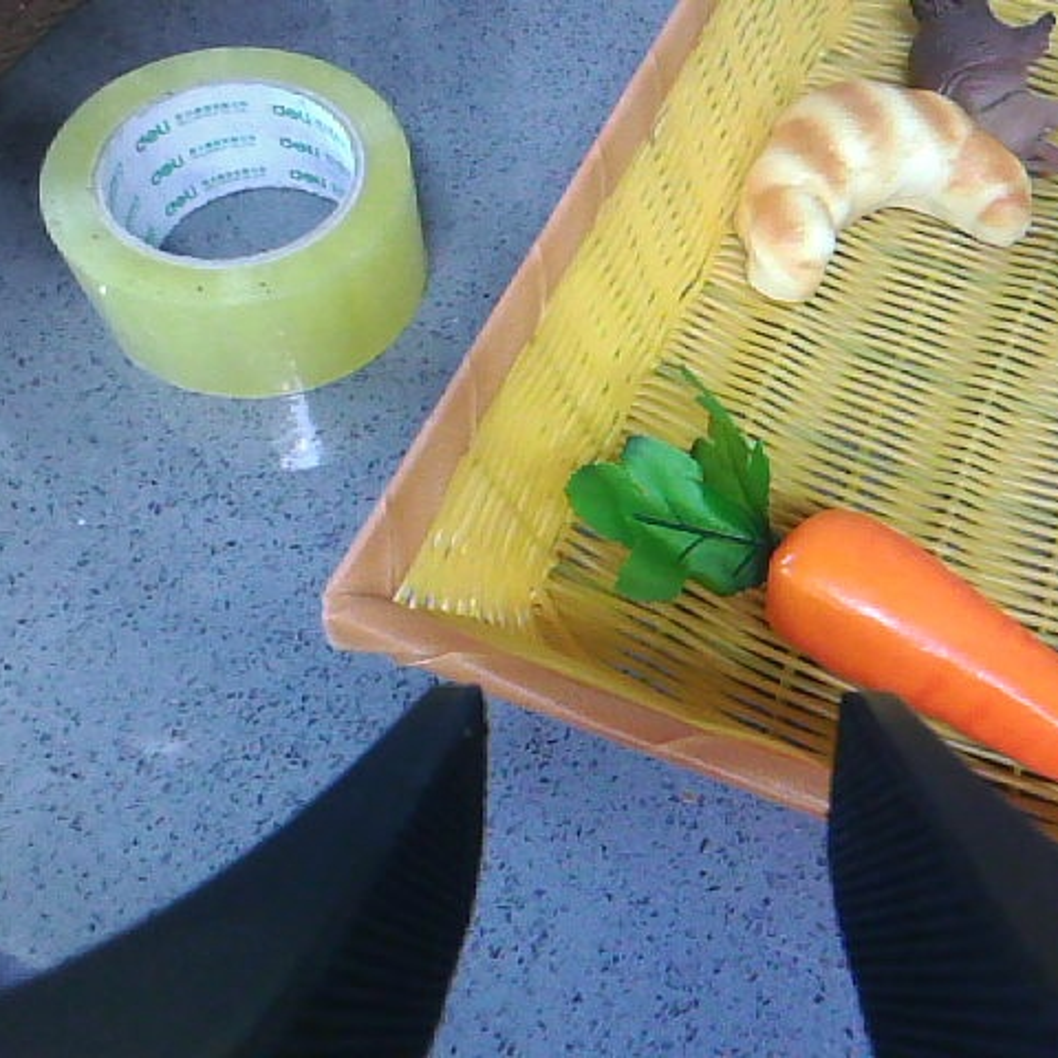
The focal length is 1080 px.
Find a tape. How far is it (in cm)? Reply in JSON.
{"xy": [190, 131], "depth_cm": 37.5}
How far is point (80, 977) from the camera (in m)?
0.063
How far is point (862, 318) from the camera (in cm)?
38.0
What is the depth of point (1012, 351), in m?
0.378
